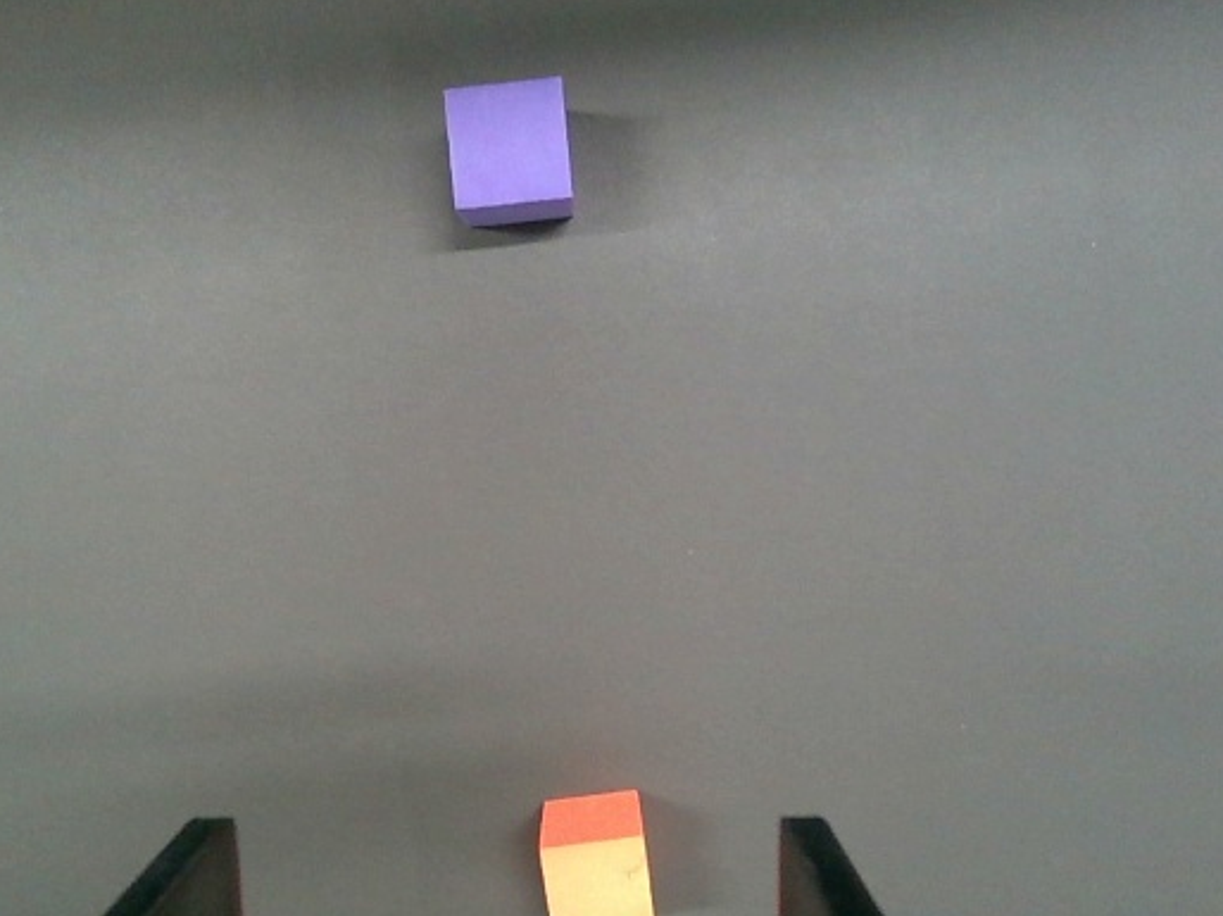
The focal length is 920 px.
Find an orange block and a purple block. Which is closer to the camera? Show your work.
Orange block: at (593, 864), depth ≈ 53.6 cm
Purple block: at (510, 146), depth ≈ 48.0 cm
Compare the depths: 48.0 < 53.6
Closer: purple block
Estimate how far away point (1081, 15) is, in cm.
50.5
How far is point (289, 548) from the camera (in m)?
0.568
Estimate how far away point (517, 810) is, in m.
0.590
